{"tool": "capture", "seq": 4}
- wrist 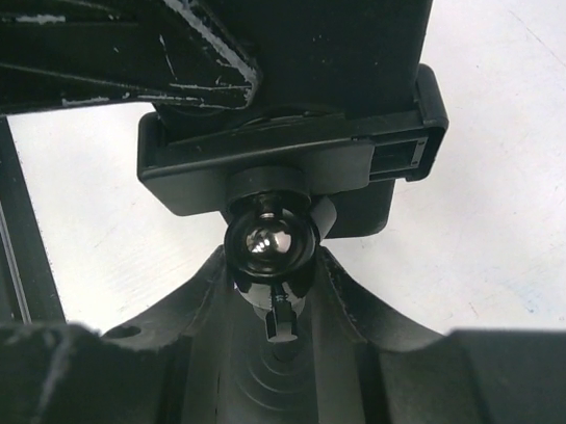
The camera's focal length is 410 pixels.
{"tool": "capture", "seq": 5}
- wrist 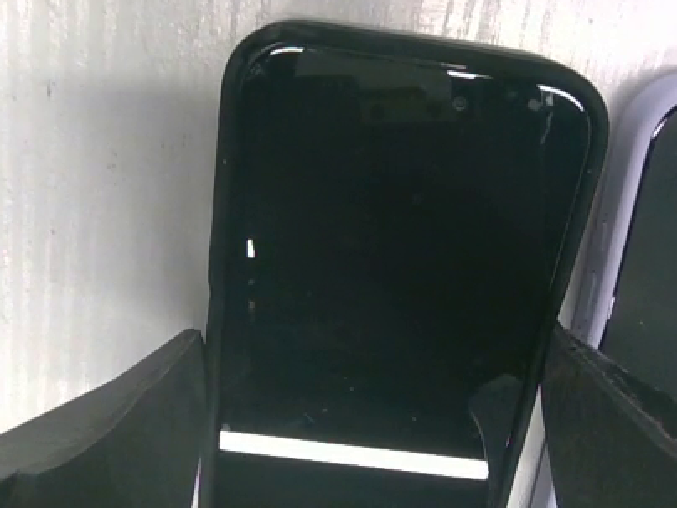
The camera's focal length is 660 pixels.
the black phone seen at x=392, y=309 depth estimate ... 14.1 centimetres
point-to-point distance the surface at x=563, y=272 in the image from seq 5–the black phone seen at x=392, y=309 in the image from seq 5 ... 3.8 centimetres
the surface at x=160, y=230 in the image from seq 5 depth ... 14.5 centimetres
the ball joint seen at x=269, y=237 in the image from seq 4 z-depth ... 11.9 centimetres
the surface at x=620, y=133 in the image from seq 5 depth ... 13.3 centimetres
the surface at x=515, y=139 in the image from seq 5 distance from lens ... 12.8 centimetres
